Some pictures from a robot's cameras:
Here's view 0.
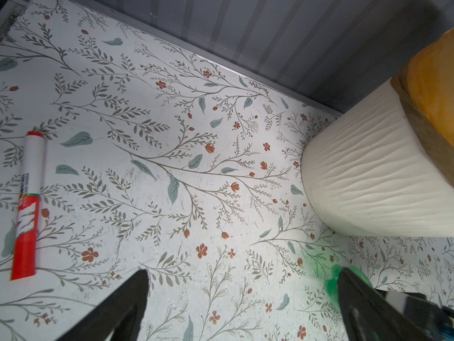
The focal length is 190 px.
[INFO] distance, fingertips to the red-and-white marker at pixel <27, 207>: 24.2 centimeters
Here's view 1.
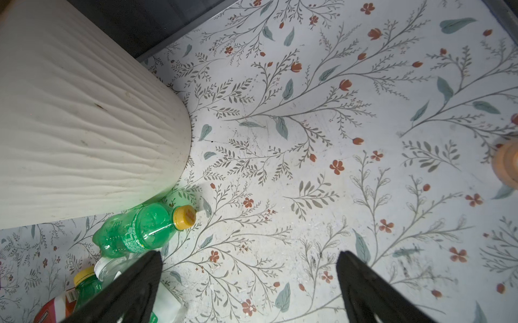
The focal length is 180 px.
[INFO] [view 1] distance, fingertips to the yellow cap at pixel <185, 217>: 17.7 centimeters
